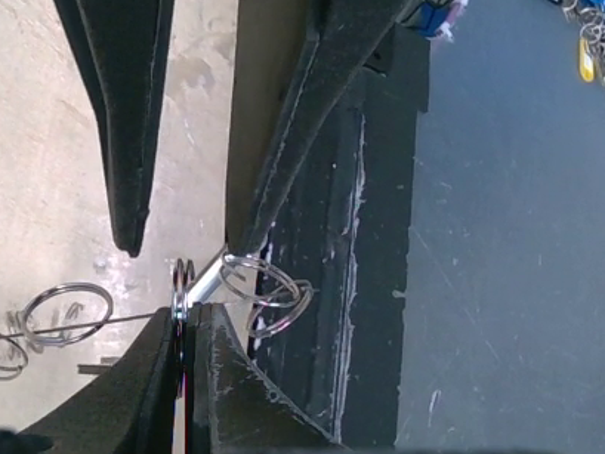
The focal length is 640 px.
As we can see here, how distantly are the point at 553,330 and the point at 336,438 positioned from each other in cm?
23.7

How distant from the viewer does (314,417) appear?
0.384m

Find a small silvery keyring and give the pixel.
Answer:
(182, 281)

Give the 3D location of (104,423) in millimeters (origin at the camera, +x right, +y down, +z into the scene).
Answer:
(-25, 25, 79)

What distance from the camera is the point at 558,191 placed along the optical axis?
58.0 cm

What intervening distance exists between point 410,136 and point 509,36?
0.181m

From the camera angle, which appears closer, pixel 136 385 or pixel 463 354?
pixel 136 385

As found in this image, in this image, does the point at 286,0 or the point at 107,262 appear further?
the point at 107,262

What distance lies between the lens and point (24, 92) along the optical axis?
319mm

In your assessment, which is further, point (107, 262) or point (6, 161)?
point (107, 262)

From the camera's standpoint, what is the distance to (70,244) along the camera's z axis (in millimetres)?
319

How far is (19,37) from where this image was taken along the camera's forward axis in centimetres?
32.3

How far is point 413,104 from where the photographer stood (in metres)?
0.490

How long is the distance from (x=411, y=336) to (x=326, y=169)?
12.7 cm

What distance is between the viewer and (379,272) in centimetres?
43.6

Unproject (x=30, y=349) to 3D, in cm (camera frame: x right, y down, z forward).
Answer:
(-13.2, 6.0, 29.7)

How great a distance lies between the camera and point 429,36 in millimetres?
521

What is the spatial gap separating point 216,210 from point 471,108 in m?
0.258
